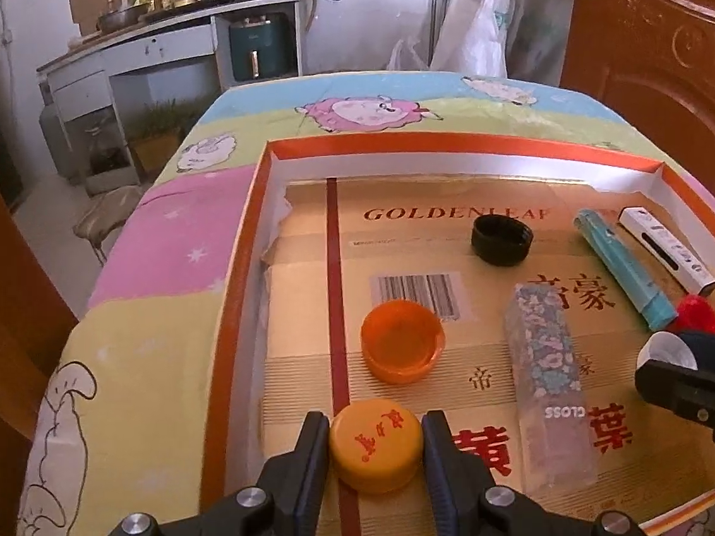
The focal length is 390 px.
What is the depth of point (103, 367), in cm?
14.1
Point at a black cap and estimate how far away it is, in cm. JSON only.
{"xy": [500, 240], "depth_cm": 16.9}
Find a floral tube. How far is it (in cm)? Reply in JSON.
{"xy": [550, 387], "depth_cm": 11.8}
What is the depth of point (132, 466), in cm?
11.6
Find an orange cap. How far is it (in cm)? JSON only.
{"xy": [401, 346], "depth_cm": 13.6}
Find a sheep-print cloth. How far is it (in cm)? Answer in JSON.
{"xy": [153, 235], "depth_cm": 20.3}
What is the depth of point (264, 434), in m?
0.128
